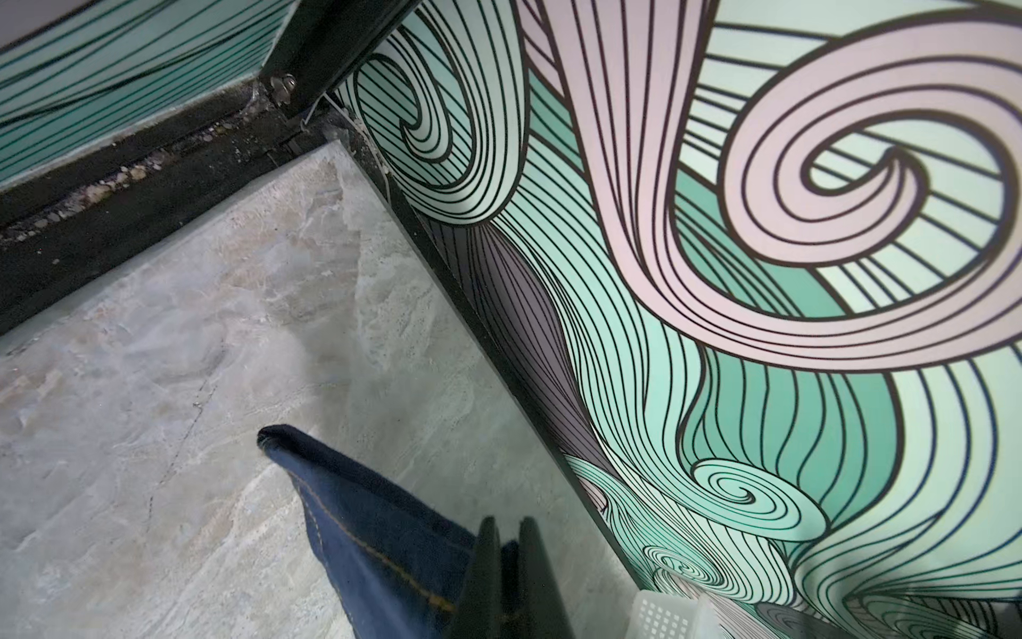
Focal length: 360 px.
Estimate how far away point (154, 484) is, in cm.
17.9
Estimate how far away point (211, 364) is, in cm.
19.3
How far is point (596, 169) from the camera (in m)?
0.195
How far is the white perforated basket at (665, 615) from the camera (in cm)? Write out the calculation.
Physical span ≈ 13.5 cm
Opposite edges: (631, 614), (716, 614)
Apparent span = 716 - 631 = 85 px
Depth = focal length * physical span / apparent span = 360 * 13.5 / 85 = 57.2 cm
